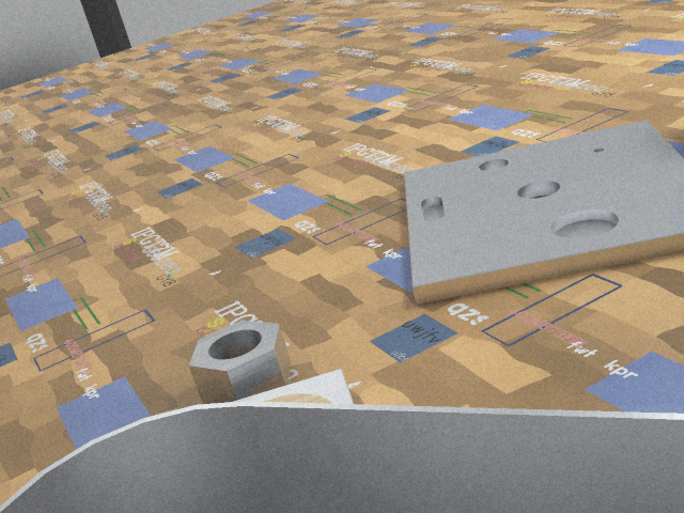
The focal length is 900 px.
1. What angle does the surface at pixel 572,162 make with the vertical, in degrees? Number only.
90
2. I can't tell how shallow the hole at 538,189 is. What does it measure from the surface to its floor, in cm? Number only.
0.9
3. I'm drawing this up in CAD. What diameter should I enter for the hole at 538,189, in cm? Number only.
2.4
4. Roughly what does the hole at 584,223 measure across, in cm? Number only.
3.3
